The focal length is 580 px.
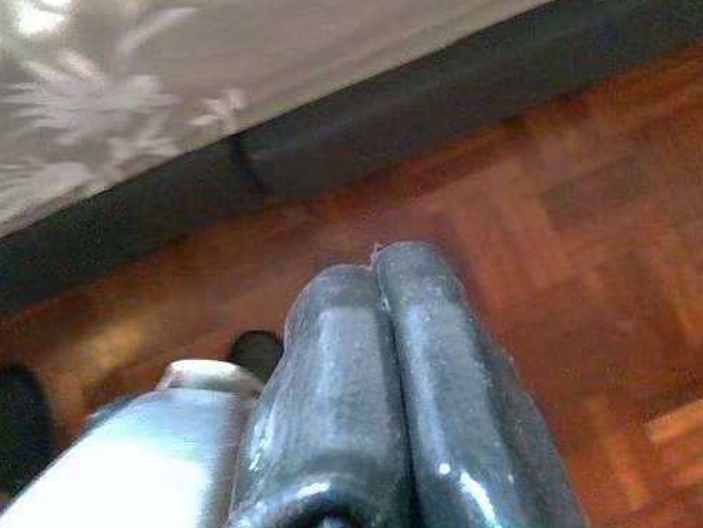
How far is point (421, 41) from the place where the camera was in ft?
1.338

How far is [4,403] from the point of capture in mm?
661

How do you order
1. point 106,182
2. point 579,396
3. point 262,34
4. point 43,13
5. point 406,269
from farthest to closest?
point 579,396 → point 106,182 → point 262,34 → point 43,13 → point 406,269

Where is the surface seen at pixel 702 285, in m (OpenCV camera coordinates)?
(0.429, 0.026, 0.691)

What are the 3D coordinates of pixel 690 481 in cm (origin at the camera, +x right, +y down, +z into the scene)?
(40.2, 25.8, 67.6)

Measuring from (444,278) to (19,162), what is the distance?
0.360 meters

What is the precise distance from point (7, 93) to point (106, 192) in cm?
16.9

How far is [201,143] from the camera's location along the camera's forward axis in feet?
1.408

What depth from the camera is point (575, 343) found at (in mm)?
689

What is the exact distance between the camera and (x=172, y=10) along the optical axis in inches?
11.20

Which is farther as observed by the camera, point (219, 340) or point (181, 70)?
point (219, 340)

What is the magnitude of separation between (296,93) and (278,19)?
0.301ft

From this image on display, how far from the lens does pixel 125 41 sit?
0.292 meters

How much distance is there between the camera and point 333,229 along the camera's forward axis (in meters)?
0.701

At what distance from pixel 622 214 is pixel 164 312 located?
22.63 inches

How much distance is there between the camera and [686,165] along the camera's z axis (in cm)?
70.0

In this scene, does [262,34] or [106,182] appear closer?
[262,34]
